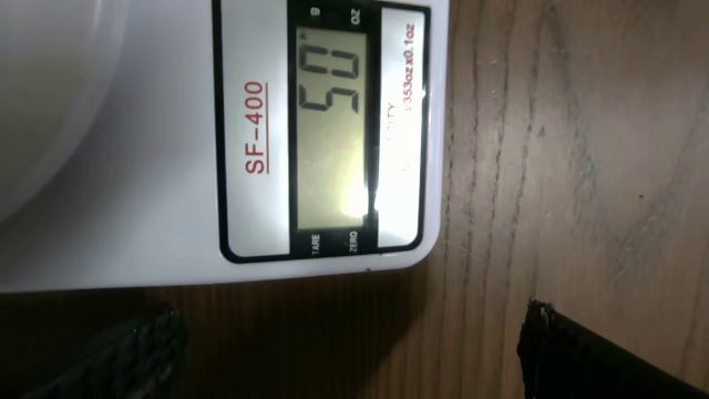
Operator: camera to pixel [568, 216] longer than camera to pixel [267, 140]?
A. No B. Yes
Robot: B
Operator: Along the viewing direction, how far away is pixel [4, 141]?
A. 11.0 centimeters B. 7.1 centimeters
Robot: B
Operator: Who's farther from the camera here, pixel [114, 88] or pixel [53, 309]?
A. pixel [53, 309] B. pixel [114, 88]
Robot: A
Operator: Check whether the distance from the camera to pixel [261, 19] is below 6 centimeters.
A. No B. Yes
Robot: A
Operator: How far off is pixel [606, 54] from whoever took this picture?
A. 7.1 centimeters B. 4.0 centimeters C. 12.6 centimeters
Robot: C
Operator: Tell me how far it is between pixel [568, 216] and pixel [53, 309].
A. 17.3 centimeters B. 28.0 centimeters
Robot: A
